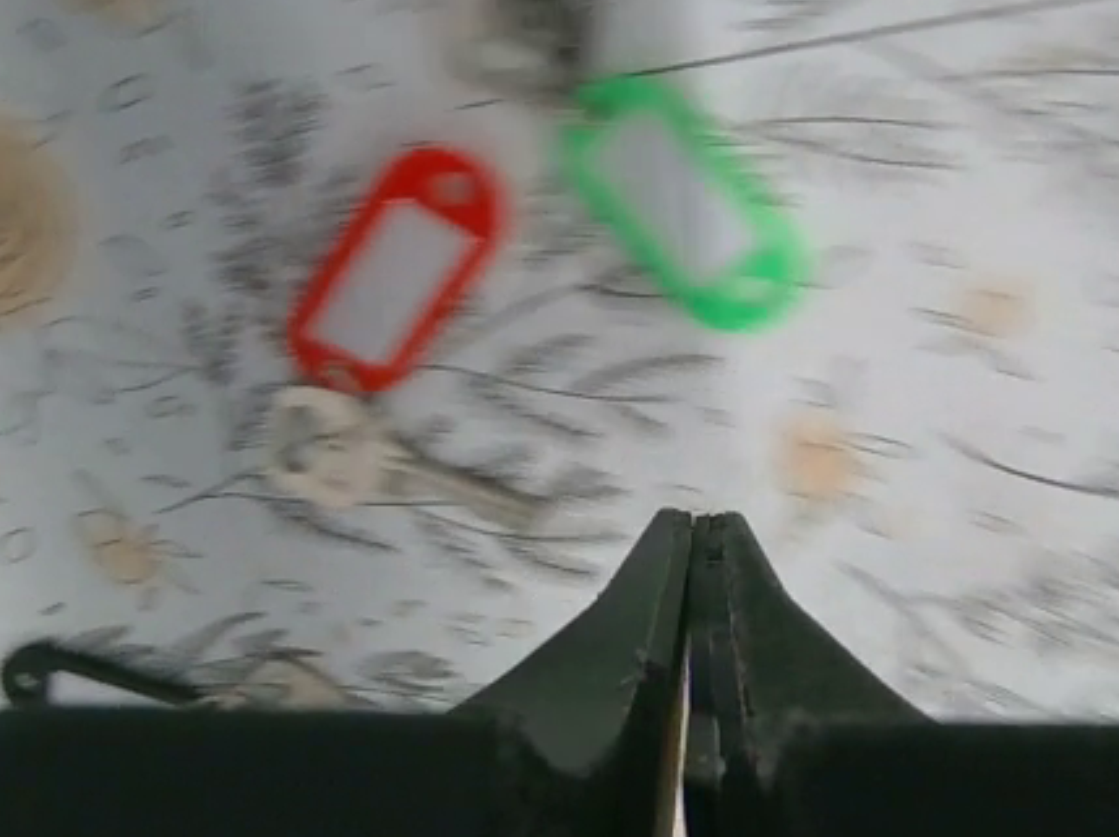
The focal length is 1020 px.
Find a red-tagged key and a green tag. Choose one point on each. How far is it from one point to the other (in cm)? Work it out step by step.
Red-tagged key: pixel (405, 262), depth ≈ 17.2 cm
Green tag: pixel (656, 170), depth ≈ 16.4 cm
Offset in the image plane ≈ 4.5 cm
Depth offset = 17.2 − 16.4 = 0.8 cm
Distance = √(offset in the image plane² + depth offset²) = √(4.5² + 0.8²) = 4.6 cm
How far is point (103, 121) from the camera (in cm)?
16.5
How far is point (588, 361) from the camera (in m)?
0.18
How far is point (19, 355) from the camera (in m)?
0.18
